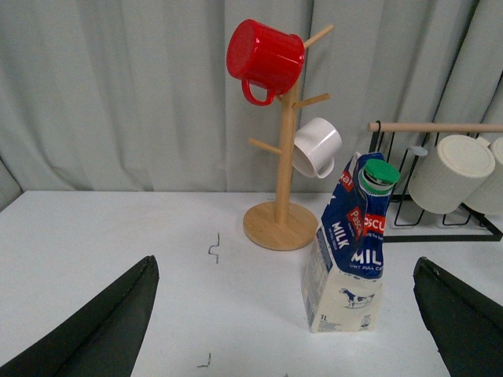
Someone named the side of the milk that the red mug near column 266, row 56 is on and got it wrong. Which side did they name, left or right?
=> right
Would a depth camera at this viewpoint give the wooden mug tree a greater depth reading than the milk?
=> yes
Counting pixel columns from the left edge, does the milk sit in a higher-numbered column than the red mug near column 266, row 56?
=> yes
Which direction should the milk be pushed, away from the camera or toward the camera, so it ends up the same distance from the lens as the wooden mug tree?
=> away from the camera
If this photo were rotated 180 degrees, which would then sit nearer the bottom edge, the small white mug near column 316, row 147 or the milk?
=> the small white mug
